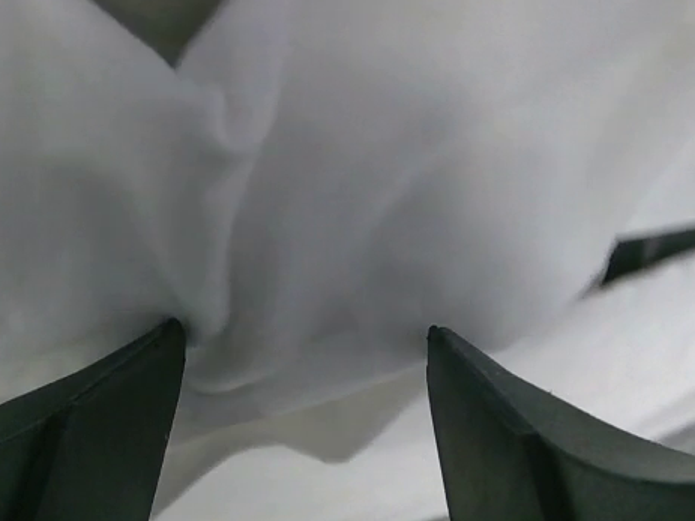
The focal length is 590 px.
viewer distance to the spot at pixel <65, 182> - 11.2cm
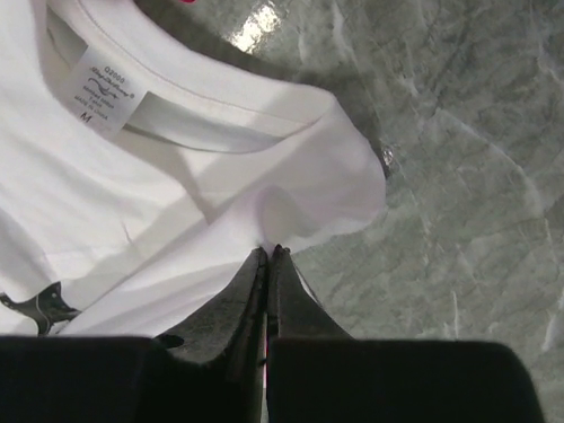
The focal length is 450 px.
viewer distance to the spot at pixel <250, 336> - 7.9cm
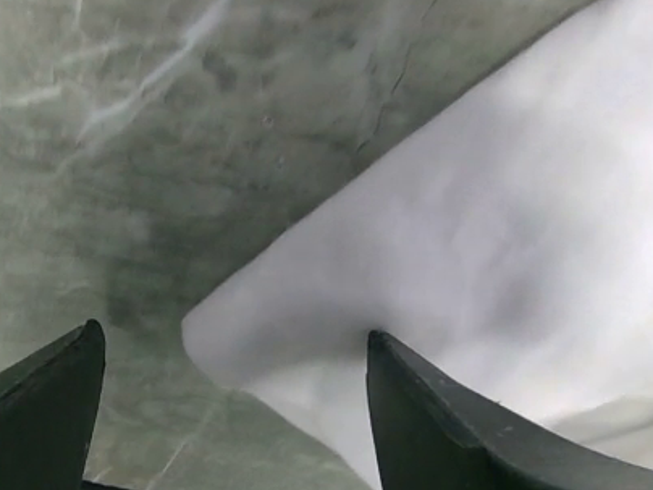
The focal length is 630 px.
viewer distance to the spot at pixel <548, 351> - 16.9cm
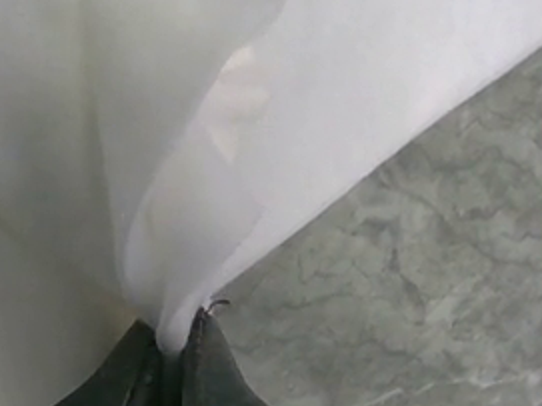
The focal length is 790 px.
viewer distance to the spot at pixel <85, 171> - 14.4cm
